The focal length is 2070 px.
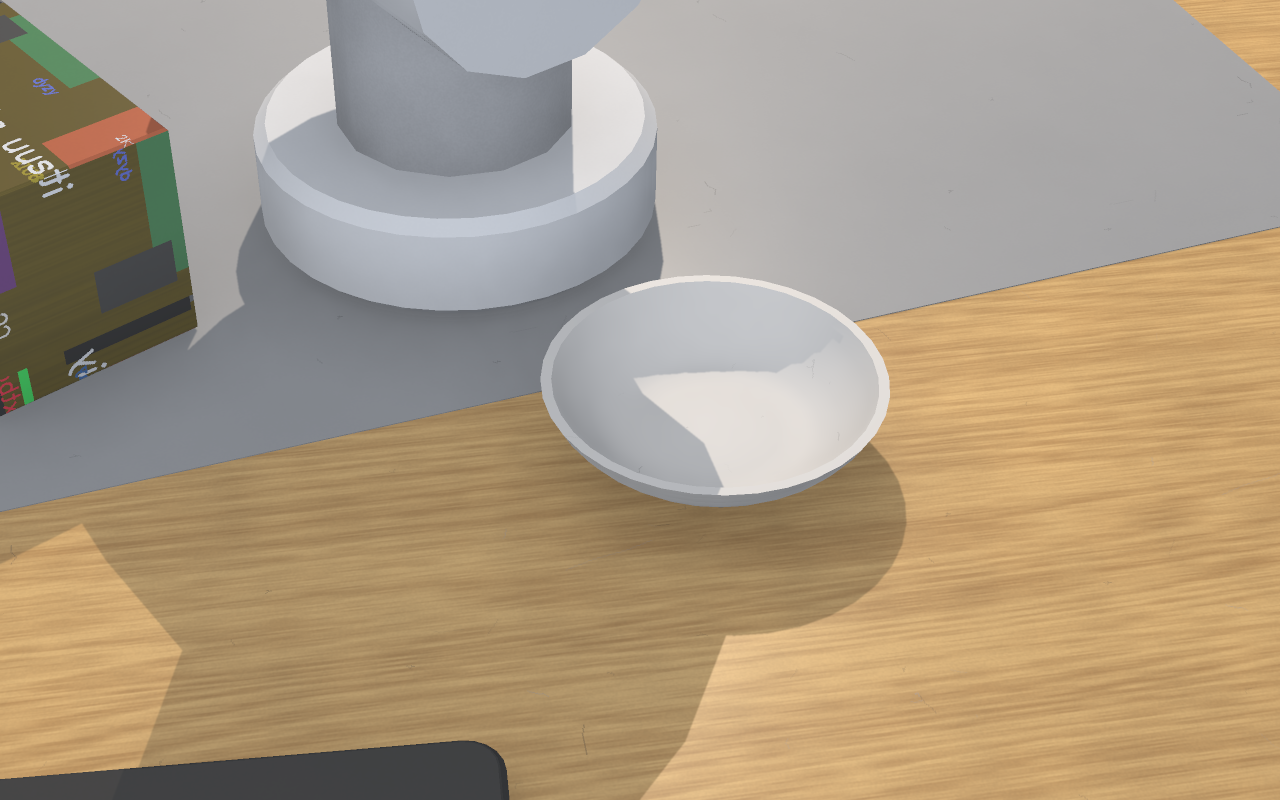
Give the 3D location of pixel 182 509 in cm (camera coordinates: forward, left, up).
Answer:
(56.6, 12.5, -3.0)

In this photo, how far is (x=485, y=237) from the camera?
614 millimetres

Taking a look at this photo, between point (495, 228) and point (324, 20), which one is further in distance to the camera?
point (324, 20)

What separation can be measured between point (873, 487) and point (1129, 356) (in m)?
0.102

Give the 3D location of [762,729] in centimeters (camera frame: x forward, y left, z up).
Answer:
(50.8, -3.0, -8.1)

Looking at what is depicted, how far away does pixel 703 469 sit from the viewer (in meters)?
0.575

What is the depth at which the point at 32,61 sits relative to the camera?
1.998 feet

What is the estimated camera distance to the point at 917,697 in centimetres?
51.7

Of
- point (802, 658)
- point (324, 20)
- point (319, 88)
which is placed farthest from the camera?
point (324, 20)

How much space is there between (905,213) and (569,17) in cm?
14.6

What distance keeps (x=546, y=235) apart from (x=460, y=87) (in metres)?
0.051

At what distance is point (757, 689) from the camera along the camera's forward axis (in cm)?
51.8

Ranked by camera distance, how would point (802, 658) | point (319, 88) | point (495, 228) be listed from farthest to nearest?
point (319, 88) → point (495, 228) → point (802, 658)

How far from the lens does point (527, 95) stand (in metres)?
0.624

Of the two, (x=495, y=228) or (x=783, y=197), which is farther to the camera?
(x=783, y=197)

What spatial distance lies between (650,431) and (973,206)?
16.2 cm

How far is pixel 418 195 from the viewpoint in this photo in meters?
0.623

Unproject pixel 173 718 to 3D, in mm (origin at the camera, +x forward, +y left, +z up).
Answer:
(508, 114, -78)

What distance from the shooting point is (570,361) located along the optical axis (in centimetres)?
59.0

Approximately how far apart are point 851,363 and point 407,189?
0.474 feet

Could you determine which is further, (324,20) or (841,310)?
(324,20)

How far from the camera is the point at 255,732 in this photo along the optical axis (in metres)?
0.505

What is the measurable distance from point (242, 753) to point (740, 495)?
0.466 ft
